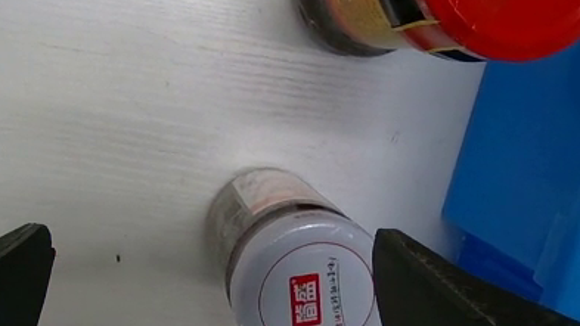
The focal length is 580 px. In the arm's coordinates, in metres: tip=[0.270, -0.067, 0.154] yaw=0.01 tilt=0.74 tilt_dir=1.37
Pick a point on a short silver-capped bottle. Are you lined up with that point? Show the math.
Short silver-capped bottle: at (303, 288)
Going straight down, the gripper lands at: (167, 160)
Offset right in the image ≈ 0.041 m
Offset up in the image ≈ -0.033 m
Image right, in the arm's axes = (cos(yaw), sin(yaw)) = (cos(0.01), sin(0.01)) = (1.000, 0.010)
Image up, in the arm's axes = (-sin(yaw), cos(yaw)) = (-0.010, 1.000)
Move = offset right × image right + offset up × image up = 0.041 × (1.000, 0.010) + (-0.033) × (-0.010, 1.000) = (0.041, -0.033) m
Target = tip + move = (0.270, -0.067) + (0.041, -0.033) = (0.311, -0.100) m
Length of the move = √(0.041² + (-0.033)²) = 0.053 m
Lined up (within 0.02 m)? 0.053 ≥ 0.02, so no
